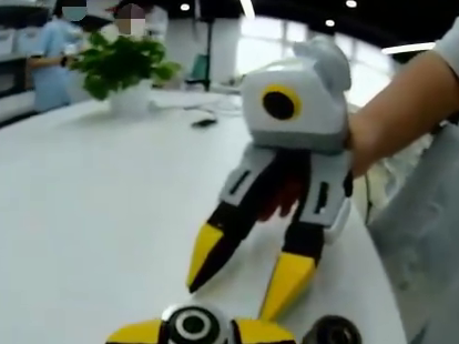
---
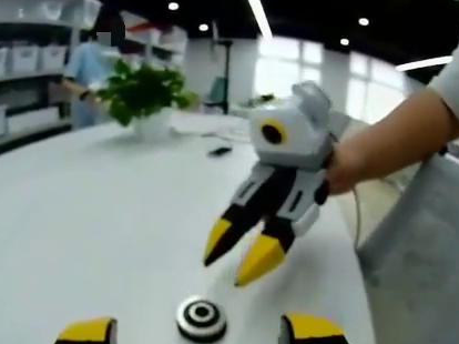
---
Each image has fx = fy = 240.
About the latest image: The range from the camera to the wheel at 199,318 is 159 millimetres.
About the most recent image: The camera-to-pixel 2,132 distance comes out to 1396 millimetres.
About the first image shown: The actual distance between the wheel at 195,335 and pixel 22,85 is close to 2932 millimetres.
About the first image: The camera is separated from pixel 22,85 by 1717 millimetres.
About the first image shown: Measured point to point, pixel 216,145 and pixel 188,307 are 392 millimetres apart.
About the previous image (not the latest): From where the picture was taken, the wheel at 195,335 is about 104 millimetres away.
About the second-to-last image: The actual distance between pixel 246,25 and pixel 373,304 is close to 4972 millimetres.
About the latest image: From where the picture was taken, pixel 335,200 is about 482 millimetres away.
